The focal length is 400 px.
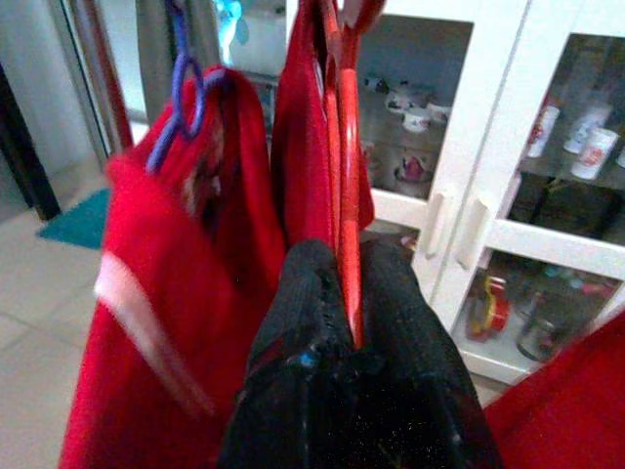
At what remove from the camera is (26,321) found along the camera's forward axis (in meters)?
1.082

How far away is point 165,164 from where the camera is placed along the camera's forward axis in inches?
6.46

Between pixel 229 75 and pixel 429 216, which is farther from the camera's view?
pixel 429 216

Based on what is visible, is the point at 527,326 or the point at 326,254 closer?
the point at 326,254

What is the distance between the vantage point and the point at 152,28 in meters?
1.002

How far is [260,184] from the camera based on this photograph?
8.67 inches

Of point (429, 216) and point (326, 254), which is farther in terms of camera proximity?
point (429, 216)

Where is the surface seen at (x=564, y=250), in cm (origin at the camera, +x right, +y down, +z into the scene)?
(47.0, 3.6, 73.2)

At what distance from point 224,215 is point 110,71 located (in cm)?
16.4

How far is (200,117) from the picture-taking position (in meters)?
0.184

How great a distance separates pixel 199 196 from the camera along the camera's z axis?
0.619 feet

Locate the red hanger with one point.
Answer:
[344, 147]

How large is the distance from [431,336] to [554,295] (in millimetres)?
928

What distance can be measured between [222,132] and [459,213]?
2.063ft

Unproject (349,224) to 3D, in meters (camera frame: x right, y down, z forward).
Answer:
(0.007, -0.001, 0.081)

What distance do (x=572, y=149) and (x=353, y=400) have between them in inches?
32.08

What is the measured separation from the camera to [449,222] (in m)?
0.760

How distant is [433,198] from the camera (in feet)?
2.454
